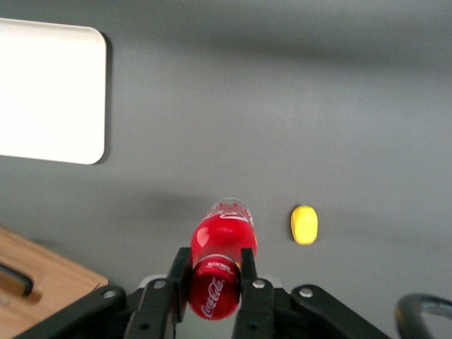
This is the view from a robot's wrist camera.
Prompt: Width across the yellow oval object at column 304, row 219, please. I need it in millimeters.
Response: Around 51 millimeters, I'd say.

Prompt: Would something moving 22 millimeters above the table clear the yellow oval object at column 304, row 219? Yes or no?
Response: No.

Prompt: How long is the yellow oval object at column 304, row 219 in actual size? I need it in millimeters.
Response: Somewhere around 76 millimeters.

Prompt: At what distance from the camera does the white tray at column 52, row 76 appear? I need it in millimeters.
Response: 538 millimeters, roughly.

